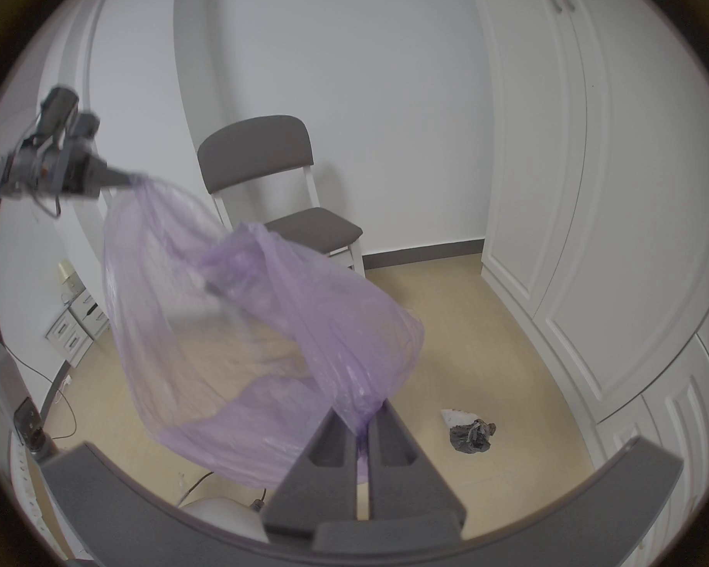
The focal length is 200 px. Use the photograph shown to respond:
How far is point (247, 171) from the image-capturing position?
576mm

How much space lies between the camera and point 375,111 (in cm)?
67.3

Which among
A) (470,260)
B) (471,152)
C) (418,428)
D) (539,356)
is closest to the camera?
(418,428)

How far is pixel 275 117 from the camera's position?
53.8 cm

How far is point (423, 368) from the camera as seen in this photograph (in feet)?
1.967

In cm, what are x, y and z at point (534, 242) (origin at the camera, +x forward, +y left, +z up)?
(49.2, -57.2, 13.4)

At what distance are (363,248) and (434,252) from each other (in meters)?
0.401

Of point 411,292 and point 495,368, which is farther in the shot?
point 411,292

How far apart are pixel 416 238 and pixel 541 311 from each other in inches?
26.77

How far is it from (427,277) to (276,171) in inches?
32.06

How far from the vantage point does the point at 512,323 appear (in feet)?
2.124

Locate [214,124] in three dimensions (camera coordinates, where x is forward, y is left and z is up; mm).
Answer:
(593, 587, 665)

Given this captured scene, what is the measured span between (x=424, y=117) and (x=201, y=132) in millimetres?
891

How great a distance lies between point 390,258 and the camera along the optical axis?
42.50 inches

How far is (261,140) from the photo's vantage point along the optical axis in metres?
0.550

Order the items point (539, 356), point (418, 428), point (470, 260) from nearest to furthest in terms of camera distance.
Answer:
point (418, 428) < point (539, 356) < point (470, 260)

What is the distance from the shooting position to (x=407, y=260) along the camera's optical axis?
3.576 feet

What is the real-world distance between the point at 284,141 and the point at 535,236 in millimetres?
881

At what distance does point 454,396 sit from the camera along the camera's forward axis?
1.643 ft

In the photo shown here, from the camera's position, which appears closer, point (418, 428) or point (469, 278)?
point (418, 428)

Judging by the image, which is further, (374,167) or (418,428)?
(374,167)

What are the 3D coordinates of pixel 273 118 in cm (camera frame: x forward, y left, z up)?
(53.6, 27.8, 55.9)

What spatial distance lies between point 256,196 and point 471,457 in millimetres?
1265
